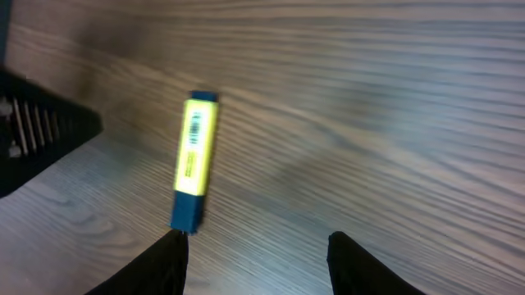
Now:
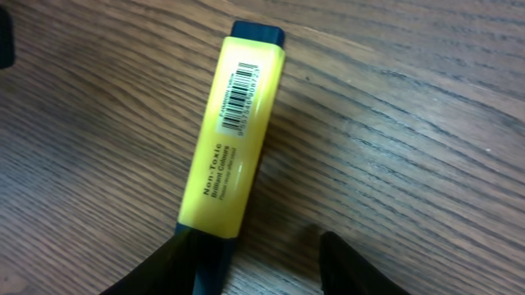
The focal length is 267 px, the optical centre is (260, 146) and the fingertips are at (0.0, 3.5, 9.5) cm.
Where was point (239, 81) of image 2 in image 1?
[194, 121]
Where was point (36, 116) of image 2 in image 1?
[108, 141]
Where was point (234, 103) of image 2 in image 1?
[193, 132]
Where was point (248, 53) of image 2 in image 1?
[197, 107]
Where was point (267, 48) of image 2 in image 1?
[206, 104]
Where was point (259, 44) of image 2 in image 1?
[202, 102]
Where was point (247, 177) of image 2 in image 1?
[203, 166]
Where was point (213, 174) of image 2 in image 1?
[188, 166]
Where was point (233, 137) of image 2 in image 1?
[194, 147]
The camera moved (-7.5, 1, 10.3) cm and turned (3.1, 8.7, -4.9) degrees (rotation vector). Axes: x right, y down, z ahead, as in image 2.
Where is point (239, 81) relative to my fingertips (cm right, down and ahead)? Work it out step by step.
Match in image 1: (194, 121)
Lens distortion: small
Corrected for the turn = (194, 121) rotated by (-3.1, -8.7, 4.9) degrees = (151, 127)
Shift in x = 151 - 239 = -88 px
Pixels from centre = 151 - 260 = -109 px
Depth = (focal length * move right - pixels from centre * move ahead) / shift = (267 * (-7.5) - (-109) * 10.3) / (-88) = (-2002.5 - (-1122.7)) / (-88) = -879.8 / (-88) = 10.0 cm
Right of the camera = (x - centre x) * depth / focal length = (239 - 260) * 10.0 / 267 = -0.8 cm
Down from the camera = (y - centre y) * depth / focal length = (81 - 146) * 10.0 / 267 = -2.4 cm
From the fingertips = (right, down, depth) - fingertips = (-0.8, -2.4, 10.0) - (0.0, 3.5, 9.5) = (-0.8, -5.9, 0.5) cm
Is that point where the fingertips would close? no
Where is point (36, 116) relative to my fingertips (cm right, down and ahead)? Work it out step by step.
Match in image 1: (108, 141)
Lens distortion: small
Corrected for the turn = (108, 141) rotated by (-3.1, -8.7, 4.9) degrees = (49, 139)
Shift in y = 139 - 116 = 23 px
Pixels from centre = 139 - 146 = -7 px
Depth = (focal length * move down - pixels from centre * move ahead) / shift = (267 * 1 - (-7) * 10.3) / 23 = (267 - (-72.1)) / 23 = 339.1 / 23 = 14.7 cm
Right of the camera: about -12.5 cm
Down from the camera: about -1.7 cm
From the fingertips = (right, down, depth) - fingertips = (-12.5, -1.7, 14.7) - (0.0, 3.5, 9.5) = (-12.5, -5.2, 5.2) cm
Is that point where the fingertips would close? no
